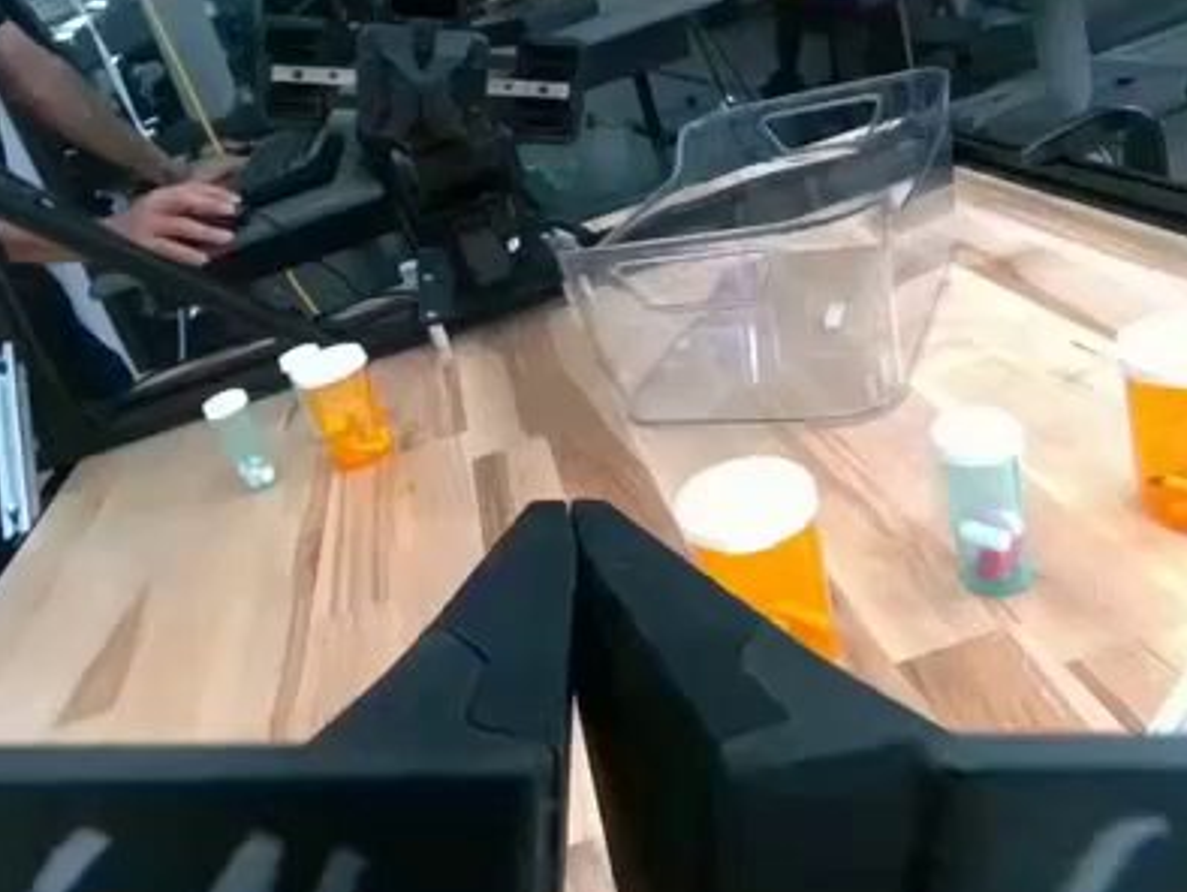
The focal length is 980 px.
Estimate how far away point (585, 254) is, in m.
0.484
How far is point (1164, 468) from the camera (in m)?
0.328
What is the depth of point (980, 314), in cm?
51.4
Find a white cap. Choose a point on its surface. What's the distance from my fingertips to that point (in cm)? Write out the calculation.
Where the fingertips would meet: pixel (582, 534), depth ≈ 10.9 cm
White cap: pixel (745, 504), depth ≈ 31.8 cm
Forward = object depth − fingertip depth = 31.8 − 10.9 = 20.9 cm
Right of the fingertips ≈ 7.4 cm
Down from the fingertips ≈ 2.6 cm
Total distance = √(forward² + right² + down²) = √(20.9² + 7.4² + 2.6²) = 22.3 cm
